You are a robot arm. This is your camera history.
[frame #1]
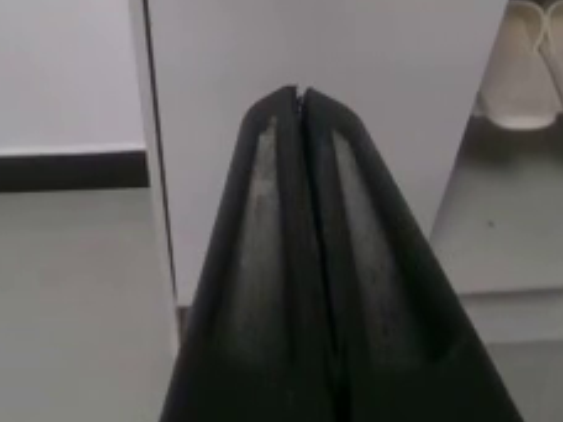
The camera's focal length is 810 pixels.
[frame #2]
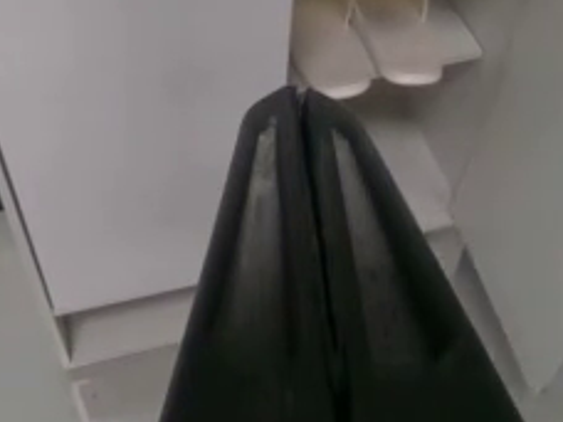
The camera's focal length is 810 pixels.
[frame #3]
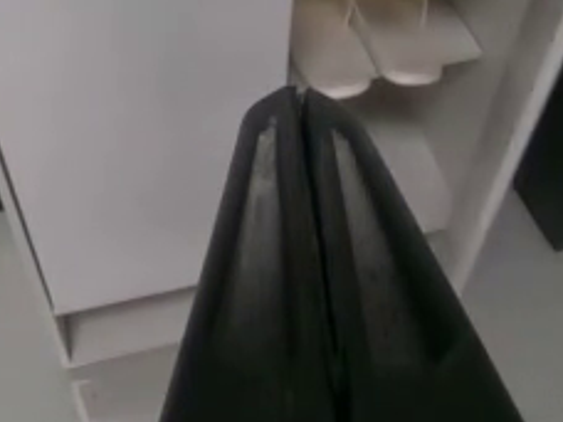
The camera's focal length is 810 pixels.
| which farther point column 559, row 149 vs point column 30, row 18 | point column 559, row 149 |
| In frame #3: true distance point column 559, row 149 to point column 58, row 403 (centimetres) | 81 |
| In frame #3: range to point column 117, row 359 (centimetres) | 117 |
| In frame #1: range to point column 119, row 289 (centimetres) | 119 |
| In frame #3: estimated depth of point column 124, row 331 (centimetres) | 116 |
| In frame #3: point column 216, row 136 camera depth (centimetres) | 82 |
